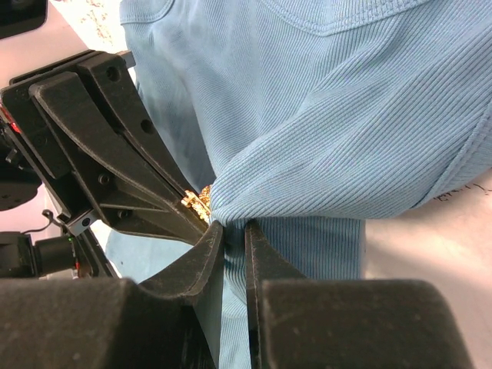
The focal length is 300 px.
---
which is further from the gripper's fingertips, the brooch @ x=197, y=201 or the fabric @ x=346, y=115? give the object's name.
fabric
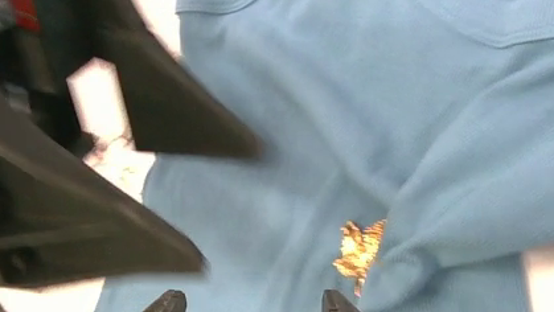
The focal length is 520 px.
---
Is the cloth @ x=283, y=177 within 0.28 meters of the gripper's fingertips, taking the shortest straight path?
Yes
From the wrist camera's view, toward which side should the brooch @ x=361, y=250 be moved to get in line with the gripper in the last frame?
left
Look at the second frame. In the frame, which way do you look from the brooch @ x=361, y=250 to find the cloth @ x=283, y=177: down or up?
up
